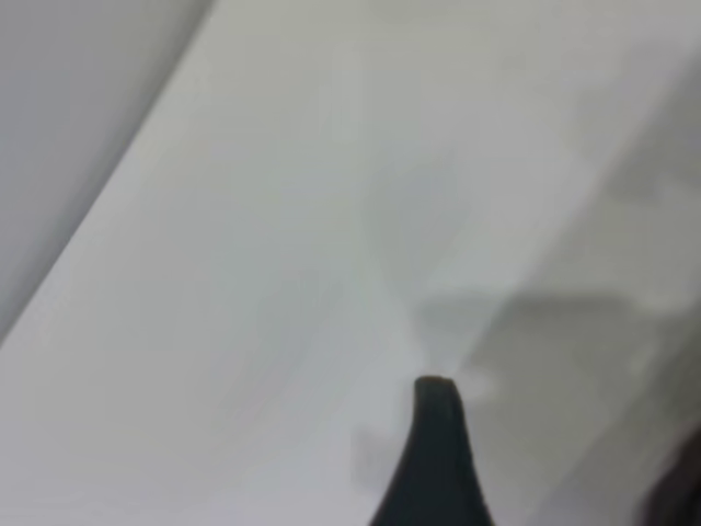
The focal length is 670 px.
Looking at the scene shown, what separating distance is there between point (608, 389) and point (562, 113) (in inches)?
5.09

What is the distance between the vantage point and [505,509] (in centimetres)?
30.8

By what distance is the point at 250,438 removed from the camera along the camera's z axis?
1.111 feet

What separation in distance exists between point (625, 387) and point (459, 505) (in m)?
0.241

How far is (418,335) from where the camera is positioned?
1.066ft

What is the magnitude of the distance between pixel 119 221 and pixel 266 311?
0.330ft

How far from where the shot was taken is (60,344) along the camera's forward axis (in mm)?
371

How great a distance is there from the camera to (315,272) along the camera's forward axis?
34.1cm

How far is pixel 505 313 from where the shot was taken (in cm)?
31.6

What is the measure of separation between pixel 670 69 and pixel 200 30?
24.2 centimetres

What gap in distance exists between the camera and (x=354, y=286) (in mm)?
335

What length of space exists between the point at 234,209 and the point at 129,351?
0.309 feet

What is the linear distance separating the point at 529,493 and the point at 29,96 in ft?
0.995

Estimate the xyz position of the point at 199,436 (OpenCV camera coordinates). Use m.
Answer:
(-0.081, 0.085, 0.345)

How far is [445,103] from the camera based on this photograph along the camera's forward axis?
0.333 m

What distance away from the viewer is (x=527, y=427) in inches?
12.16

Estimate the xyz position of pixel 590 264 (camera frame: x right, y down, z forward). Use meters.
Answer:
(0.106, -0.003, 0.309)

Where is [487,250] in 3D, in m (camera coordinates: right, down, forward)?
(0.062, -0.010, 0.320)
